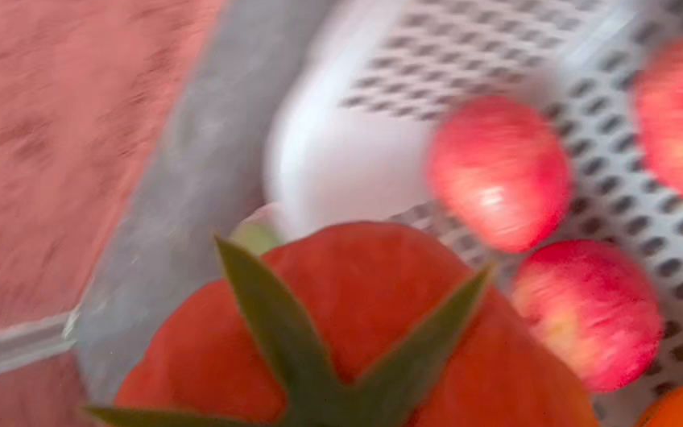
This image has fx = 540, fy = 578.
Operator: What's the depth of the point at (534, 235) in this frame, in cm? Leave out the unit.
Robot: 21.8
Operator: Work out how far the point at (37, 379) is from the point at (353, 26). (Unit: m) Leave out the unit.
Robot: 0.803
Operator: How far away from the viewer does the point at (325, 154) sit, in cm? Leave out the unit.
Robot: 23.1
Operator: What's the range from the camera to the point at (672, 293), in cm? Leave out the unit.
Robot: 22.5
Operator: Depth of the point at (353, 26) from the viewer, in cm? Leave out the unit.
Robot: 19.1
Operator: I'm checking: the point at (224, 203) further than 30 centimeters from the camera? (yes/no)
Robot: yes
